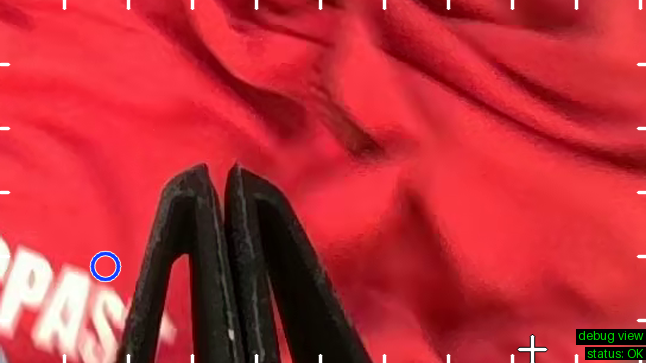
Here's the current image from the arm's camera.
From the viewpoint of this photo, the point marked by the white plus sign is 19 cm away.
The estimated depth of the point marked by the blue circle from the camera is 22 cm.
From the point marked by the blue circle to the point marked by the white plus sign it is 11 cm.
